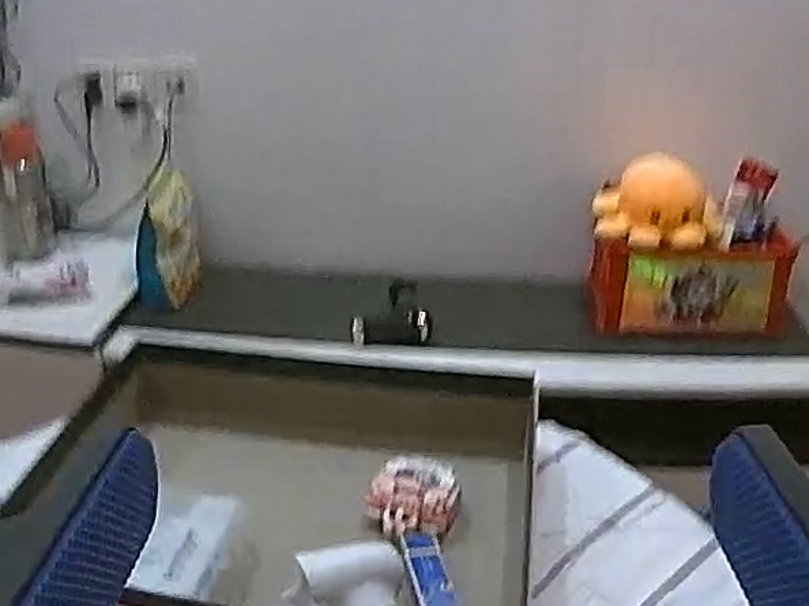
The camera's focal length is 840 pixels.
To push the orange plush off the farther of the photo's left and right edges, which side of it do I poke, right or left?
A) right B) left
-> A
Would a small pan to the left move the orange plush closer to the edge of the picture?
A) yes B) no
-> A
